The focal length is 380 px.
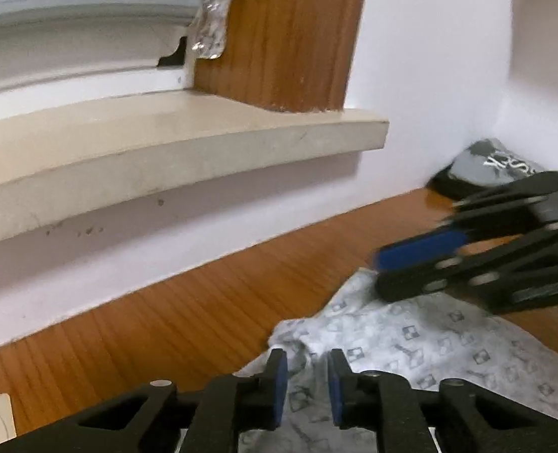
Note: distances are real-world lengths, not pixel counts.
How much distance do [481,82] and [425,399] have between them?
0.62 metres

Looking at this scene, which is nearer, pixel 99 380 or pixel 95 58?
pixel 99 380

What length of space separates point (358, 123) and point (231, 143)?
121 millimetres

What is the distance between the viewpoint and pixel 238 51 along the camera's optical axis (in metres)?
0.26

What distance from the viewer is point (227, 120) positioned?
22.3cm

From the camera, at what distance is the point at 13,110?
211 millimetres

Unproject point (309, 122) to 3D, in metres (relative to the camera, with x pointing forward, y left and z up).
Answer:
(0.249, -0.020, 0.071)

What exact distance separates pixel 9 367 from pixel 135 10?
24.3 cm

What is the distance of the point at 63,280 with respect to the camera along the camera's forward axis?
20.1 cm

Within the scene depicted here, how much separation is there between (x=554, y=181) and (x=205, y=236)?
23.2cm

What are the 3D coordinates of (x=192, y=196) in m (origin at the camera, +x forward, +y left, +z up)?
(0.251, 0.059, 0.021)

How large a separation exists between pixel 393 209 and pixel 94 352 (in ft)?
1.15

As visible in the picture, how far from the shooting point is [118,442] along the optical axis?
6.2 cm

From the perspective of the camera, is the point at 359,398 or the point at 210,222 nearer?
the point at 359,398

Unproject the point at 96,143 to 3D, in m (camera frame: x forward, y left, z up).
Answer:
(0.167, 0.090, 0.043)

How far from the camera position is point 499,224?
161 mm

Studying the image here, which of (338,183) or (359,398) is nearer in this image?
(359,398)

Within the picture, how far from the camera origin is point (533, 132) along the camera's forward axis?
0.65 metres

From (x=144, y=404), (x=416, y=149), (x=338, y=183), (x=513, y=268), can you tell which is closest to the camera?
(x=144, y=404)

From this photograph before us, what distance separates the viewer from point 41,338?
19.2cm

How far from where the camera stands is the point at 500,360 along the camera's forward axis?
169mm

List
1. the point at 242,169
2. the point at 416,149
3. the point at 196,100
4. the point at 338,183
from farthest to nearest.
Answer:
1. the point at 416,149
2. the point at 338,183
3. the point at 196,100
4. the point at 242,169

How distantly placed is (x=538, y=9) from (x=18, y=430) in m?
0.96
